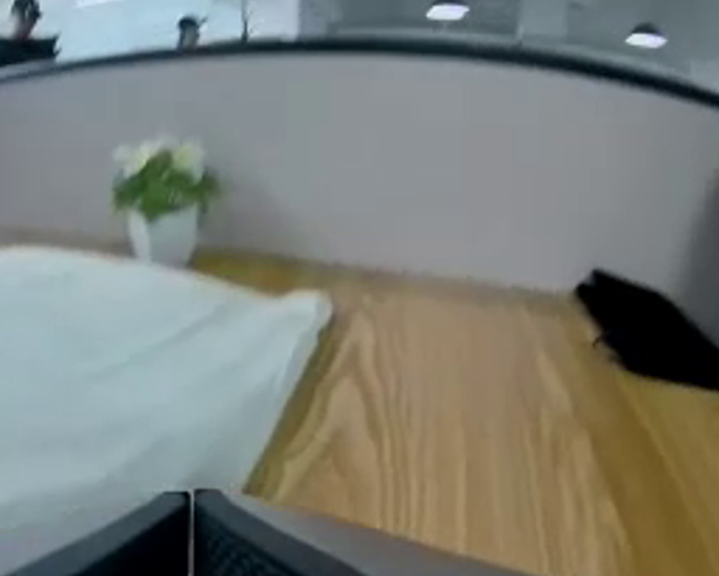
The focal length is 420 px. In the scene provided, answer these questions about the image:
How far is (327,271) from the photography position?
50.7cm

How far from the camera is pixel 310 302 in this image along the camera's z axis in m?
0.40

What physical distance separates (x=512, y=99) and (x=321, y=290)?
0.931 feet

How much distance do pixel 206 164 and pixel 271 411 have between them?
345mm

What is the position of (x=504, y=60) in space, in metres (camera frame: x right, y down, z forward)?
(0.160, -0.227, 0.428)

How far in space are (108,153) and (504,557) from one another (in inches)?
22.81

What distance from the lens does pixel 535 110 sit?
0.45 metres

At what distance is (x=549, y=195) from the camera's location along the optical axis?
0.48m

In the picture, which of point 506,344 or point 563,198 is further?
point 563,198

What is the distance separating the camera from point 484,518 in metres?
0.23

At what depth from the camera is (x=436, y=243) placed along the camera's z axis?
51.4 cm

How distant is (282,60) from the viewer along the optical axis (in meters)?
0.43

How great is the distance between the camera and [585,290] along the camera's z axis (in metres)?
0.52

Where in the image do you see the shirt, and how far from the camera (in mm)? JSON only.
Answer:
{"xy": [43, 358], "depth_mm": 250}

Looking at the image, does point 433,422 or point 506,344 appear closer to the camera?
point 433,422

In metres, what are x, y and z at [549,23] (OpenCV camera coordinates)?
(2.808, -3.484, 5.522)

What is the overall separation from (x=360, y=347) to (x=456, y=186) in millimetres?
225

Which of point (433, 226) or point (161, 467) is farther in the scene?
point (433, 226)
